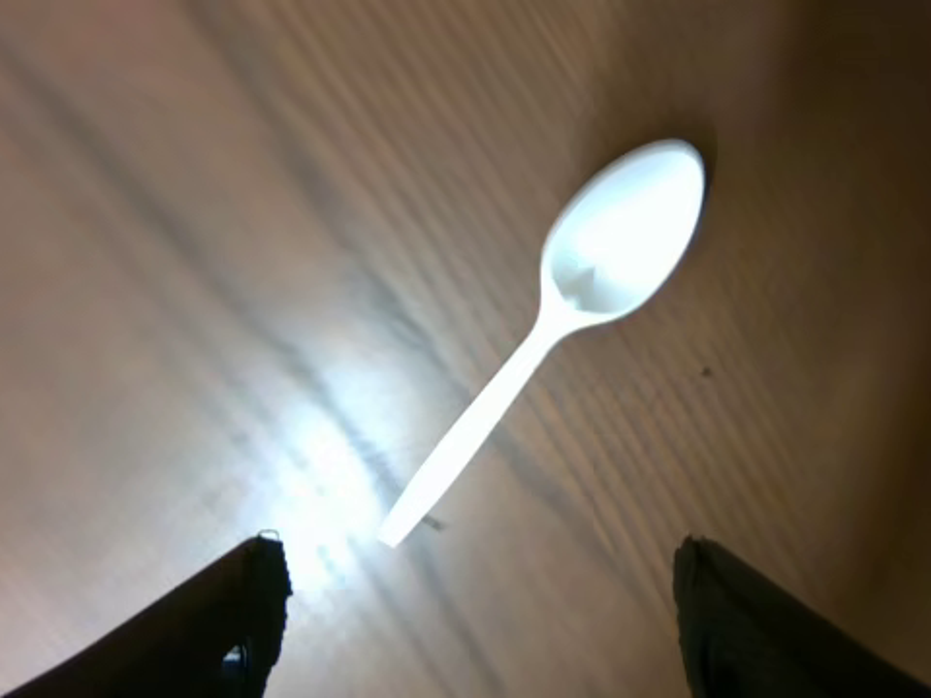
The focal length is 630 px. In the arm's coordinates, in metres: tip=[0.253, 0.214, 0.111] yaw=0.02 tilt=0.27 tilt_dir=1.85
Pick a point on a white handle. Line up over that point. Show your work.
White handle: at (466, 435)
Spot straight below the gripper: (498, 379)
Gap right in the image ≈ -0.011 m
Gap up in the image ≈ -0.021 m
Image right, in the arm's axes = (cos(yaw), sin(yaw)) = (cos(0.02), sin(0.02)) = (1.000, 0.020)
Image up, in the arm's axes = (-sin(yaw), cos(yaw)) = (-0.020, 1.000)
Move = gap right × image right + gap up × image up = -0.011 × (1.000, 0.020) + (-0.021) × (-0.020, 1.000) = (-0.011, -0.021) m
New position = tip + move = (0.253, 0.214) + (-0.011, -0.021) = (0.242, 0.193) m
Distance to move = √((-0.011)² + (-0.021)²) = 0.024 m
Lined up before moving (within 0.02 m)? 0.024 ≥ 0.02, so no
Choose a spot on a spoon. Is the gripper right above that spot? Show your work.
Spoon: at (617, 239)
Spot straight below the gripper: (498, 379)
Gap right in the image ≈ 0.036 m
Gap up in the image ≈ 0.047 m
Image right, in the arm's axes = (cos(yaw), sin(yaw)) = (cos(0.02), sin(0.02)) = (1.000, 0.020)
Image up, in the arm's axes = (-sin(yaw), cos(yaw)) = (-0.020, 1.000)
Move = gap right × image right + gap up × image up = 0.036 × (1.000, 0.020) + 0.047 × (-0.020, 1.000) = (0.035, 0.048) m
New position = tip + move = (0.253, 0.214) + (0.035, 0.048) = (0.288, 0.262) m
Distance to move = √(0.035² + 0.048²) = 0.059 m
Lined up (within 0.02 m)? 0.059 ≥ 0.02, so no
